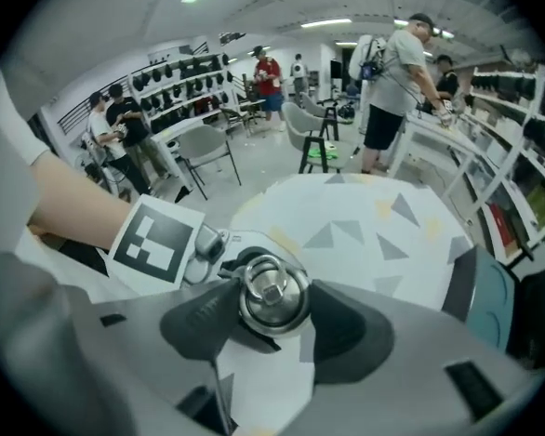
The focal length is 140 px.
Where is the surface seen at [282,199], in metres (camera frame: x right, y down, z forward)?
(0.024, -0.045, 0.333)

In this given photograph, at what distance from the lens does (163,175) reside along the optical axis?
2011 millimetres

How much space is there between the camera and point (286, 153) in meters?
1.938

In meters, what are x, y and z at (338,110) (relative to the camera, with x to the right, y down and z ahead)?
(1.443, -2.357, 2.375)

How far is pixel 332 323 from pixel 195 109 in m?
3.342

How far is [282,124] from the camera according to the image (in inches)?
111.33

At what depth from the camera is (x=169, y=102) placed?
5.425 ft

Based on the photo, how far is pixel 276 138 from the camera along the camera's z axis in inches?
92.51

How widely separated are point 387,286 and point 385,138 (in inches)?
49.62

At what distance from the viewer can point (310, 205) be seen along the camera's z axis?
0.997 ft

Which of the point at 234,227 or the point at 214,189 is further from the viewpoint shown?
the point at 214,189

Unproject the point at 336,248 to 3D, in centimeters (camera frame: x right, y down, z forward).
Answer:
(11.3, 5.6, 23.4)

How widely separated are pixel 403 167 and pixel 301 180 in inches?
78.92

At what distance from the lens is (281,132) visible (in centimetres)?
249.9

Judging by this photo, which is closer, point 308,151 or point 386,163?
point 308,151

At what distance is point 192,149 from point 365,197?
1.252m

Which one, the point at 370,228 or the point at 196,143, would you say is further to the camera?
the point at 196,143

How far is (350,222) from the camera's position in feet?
0.850

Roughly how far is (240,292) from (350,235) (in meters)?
0.225

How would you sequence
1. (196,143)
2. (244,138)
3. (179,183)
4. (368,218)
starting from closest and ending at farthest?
1. (368,218)
2. (196,143)
3. (179,183)
4. (244,138)

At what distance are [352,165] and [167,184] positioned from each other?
8.832 ft

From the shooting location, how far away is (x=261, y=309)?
0.297 feet

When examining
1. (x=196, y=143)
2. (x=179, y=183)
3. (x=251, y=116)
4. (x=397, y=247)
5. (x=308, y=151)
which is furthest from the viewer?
(x=251, y=116)
